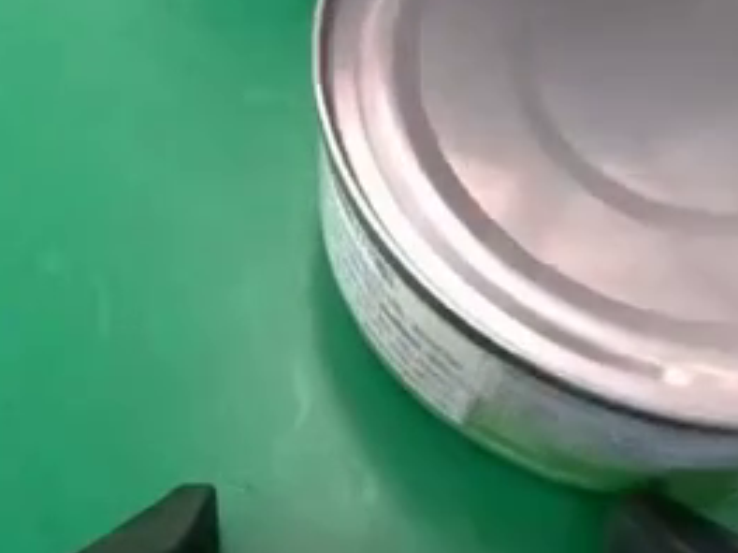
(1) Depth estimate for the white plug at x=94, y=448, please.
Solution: The camera can't see the white plug from here.
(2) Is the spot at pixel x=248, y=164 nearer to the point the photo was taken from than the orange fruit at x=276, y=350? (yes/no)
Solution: I can't spot any orange fruit.
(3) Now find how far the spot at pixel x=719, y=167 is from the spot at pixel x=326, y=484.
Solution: 5.6 cm.
